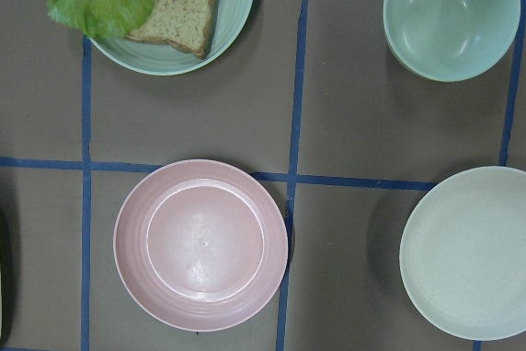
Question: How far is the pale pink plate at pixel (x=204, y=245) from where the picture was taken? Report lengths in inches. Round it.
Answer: 20 inches, roughly.

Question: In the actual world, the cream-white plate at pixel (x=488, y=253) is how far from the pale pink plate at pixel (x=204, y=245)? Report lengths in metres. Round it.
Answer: Roughly 0.34 metres.

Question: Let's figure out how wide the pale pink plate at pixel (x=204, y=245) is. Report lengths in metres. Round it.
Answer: Somewhere near 0.20 metres.

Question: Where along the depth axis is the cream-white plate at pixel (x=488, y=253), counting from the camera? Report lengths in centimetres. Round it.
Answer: Close to 50 centimetres.

